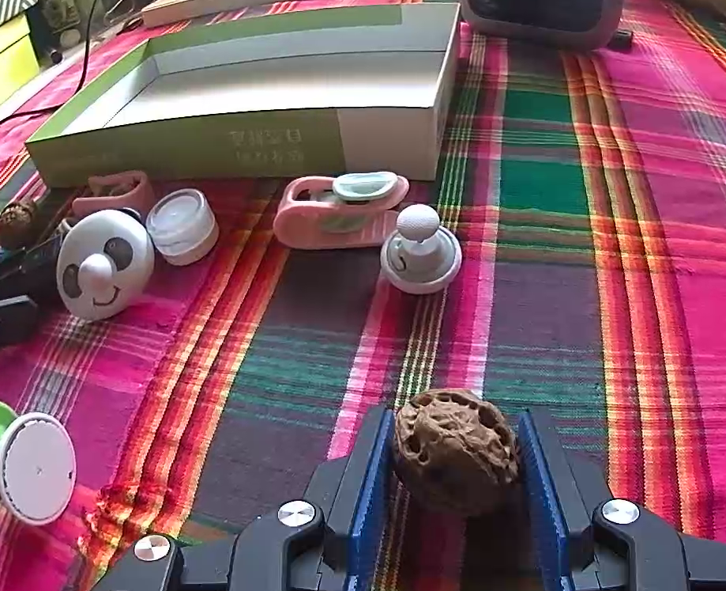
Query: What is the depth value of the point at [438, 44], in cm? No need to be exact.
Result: About 28 centimetres.
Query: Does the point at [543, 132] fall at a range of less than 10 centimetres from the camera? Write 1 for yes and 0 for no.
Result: 0
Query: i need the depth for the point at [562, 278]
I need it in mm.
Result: 156 millimetres or so.
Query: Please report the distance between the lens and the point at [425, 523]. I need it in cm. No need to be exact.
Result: 11 centimetres or so.
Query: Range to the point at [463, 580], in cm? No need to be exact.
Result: 10 centimetres.
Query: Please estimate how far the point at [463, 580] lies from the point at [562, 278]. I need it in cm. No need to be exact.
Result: I get 10 centimetres.
